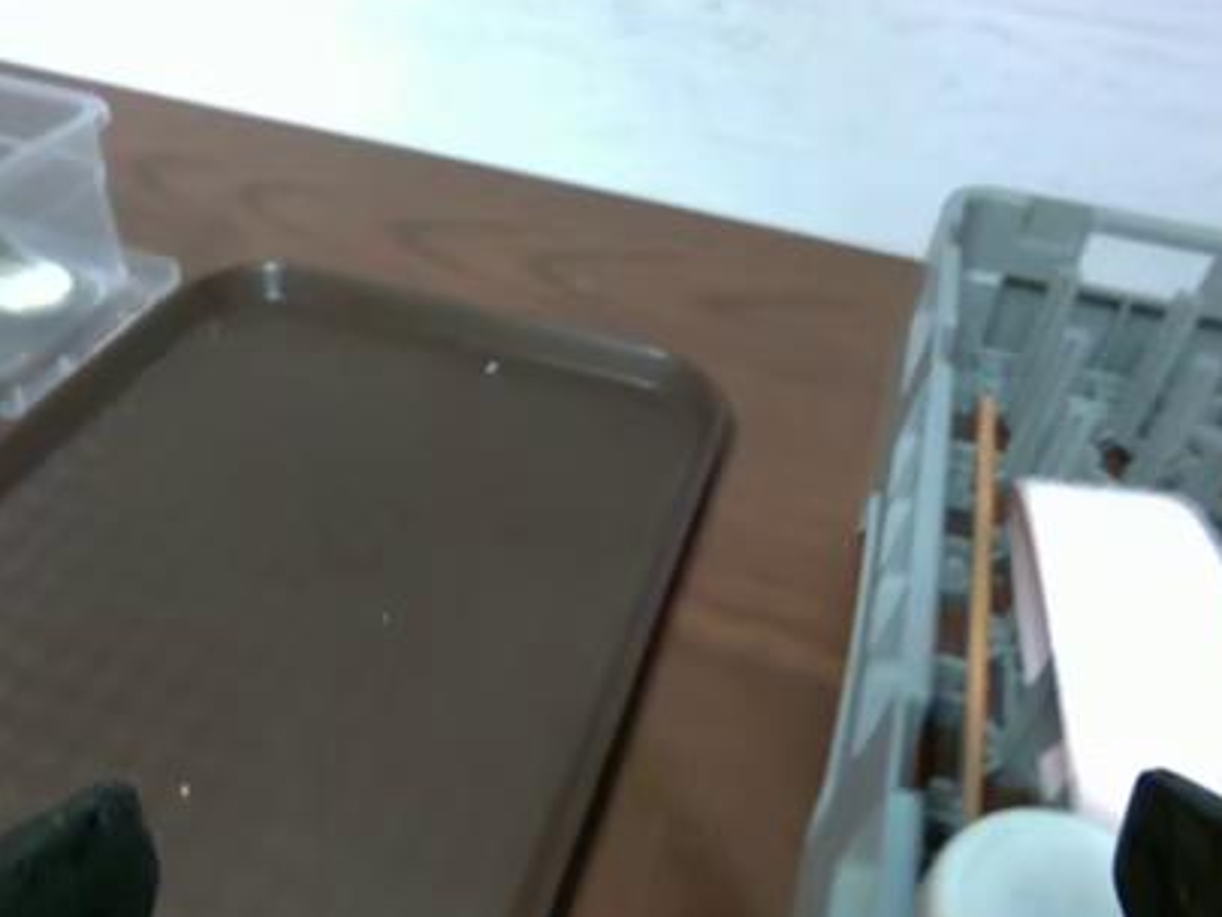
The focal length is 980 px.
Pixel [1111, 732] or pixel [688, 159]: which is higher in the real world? pixel [1111, 732]
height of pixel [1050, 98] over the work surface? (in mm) about 111 millimeters
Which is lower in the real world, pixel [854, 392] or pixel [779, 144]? pixel [854, 392]
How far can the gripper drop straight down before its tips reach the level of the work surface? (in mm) about 219 millimeters
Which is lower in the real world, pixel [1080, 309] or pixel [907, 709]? pixel [1080, 309]
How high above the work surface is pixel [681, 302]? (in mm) about 0 millimeters
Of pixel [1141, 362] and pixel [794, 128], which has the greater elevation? pixel [794, 128]
